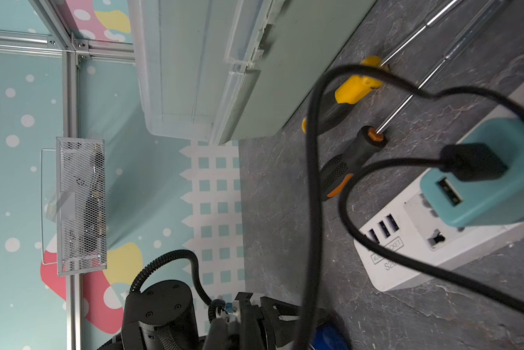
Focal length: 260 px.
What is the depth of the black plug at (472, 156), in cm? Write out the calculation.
Actual span: about 1.3 cm
Opposite edges: (472, 143), (474, 180)
Span in the image = sqrt((474 - 472)^2 + (180 - 143)^2) = 37 px
Depth = focal length * actual span / span in the image = 260 * 1.3 / 37 = 9.1 cm
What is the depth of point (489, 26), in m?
0.157
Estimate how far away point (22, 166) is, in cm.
63.3
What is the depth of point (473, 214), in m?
0.103
